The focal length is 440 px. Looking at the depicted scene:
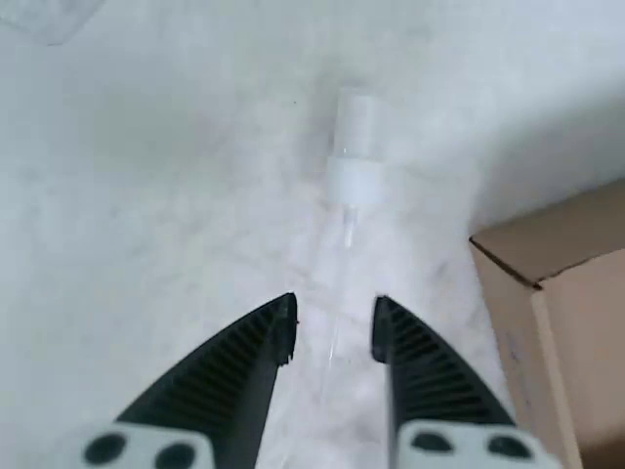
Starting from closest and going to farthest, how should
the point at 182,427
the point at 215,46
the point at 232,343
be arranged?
1. the point at 182,427
2. the point at 232,343
3. the point at 215,46

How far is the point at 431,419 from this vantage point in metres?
0.082

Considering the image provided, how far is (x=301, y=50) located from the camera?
163 mm

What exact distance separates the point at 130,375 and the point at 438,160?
0.532 ft

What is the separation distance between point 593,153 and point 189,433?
18.2 cm

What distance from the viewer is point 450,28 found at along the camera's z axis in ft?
0.538

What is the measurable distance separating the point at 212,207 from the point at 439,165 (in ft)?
0.306

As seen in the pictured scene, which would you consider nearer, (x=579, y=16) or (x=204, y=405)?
(x=204, y=405)

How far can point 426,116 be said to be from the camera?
0.172 m

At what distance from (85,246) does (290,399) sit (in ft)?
0.364

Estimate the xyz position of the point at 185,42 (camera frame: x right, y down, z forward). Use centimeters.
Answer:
(-4.9, -6.9, 15.9)

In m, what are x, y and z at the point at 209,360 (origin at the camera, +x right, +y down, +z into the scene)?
(-0.026, 0.029, 0.101)

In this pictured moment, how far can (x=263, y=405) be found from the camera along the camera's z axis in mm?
107

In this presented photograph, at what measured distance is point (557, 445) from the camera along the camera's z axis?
167mm

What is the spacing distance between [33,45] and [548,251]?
19.4 cm

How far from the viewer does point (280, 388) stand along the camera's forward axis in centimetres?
20.3

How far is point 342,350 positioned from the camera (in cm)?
19.9

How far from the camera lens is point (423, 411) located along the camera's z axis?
0.083 m

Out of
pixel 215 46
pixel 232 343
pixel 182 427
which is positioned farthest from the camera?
pixel 215 46

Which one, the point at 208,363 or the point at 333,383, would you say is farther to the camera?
the point at 333,383

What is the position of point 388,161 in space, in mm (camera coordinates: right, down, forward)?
(27, -29, 176)

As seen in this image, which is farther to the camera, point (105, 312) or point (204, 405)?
point (105, 312)
